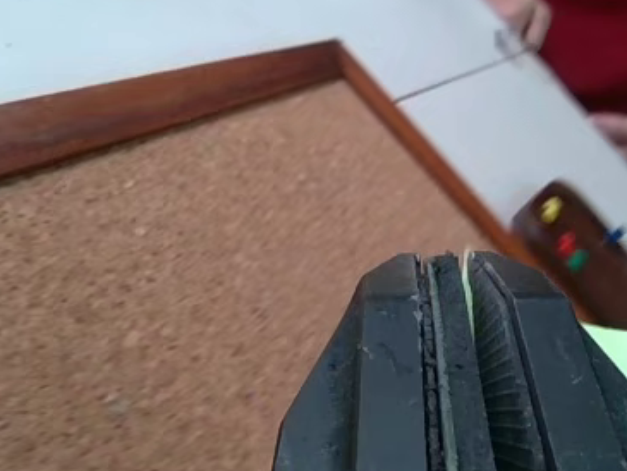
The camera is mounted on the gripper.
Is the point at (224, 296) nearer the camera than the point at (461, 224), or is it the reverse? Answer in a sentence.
Comparing how far the point at (224, 296) and the point at (461, 224) are from the camera, the nearer is the point at (224, 296).
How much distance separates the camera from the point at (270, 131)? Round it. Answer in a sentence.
Measured from the camera, the point at (270, 131) is 24 cm away.
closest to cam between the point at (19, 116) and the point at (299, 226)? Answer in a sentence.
Of the point at (19, 116) and the point at (299, 226), the camera is closer to the point at (19, 116).
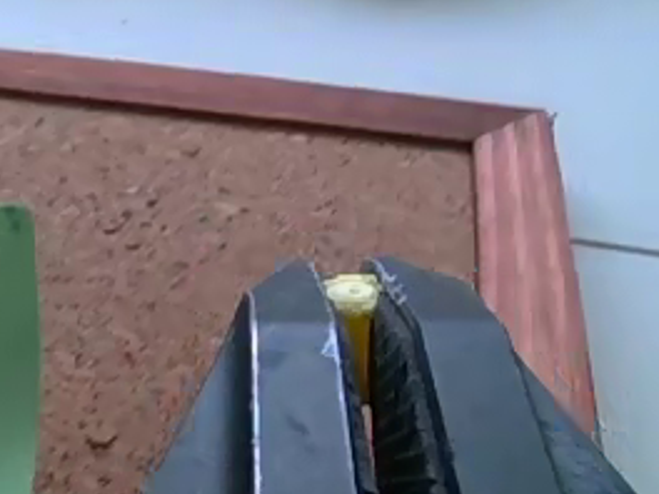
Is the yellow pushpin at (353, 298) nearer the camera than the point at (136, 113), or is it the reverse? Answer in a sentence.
Comparing how far the yellow pushpin at (353, 298) and the point at (136, 113) are from the camera, the nearer is the yellow pushpin at (353, 298).
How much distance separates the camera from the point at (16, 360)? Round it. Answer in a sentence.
Measured from the camera, the point at (16, 360) is 14 cm away.
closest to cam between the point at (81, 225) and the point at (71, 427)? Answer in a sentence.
Of the point at (81, 225) and the point at (71, 427), the camera is closer to the point at (71, 427).
